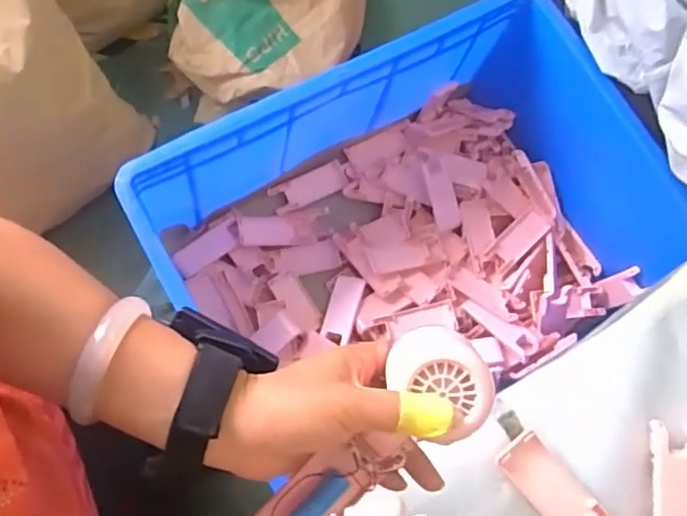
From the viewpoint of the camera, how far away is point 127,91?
131.4 centimetres

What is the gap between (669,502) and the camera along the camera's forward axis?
1.653ft

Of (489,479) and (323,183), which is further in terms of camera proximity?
(323,183)

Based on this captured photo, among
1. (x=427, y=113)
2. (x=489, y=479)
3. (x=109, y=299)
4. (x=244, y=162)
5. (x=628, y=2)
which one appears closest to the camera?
(x=109, y=299)

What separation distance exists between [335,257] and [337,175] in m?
0.118

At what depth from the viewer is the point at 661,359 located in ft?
1.823

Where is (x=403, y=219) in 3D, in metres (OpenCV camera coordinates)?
(0.079, -0.051, 0.844)

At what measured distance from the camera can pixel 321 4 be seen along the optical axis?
124.2 centimetres

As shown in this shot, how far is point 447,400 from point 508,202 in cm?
55.7

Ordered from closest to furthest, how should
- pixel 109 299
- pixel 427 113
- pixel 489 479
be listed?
pixel 109 299, pixel 489 479, pixel 427 113

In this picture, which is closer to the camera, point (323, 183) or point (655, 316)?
point (655, 316)

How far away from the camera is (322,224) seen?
848 millimetres

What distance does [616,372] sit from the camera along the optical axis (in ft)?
1.804

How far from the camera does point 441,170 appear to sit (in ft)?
2.742

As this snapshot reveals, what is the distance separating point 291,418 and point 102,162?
0.895 m

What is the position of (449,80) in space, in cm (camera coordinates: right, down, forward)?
(14.0, -23.5, 84.2)

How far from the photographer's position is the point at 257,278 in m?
0.799

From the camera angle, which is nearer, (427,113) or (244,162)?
(244,162)

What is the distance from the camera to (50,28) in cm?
97.4

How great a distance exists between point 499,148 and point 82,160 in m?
0.677

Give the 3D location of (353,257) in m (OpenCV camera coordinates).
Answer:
(0.012, -0.001, 0.822)

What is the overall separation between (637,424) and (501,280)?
0.315m
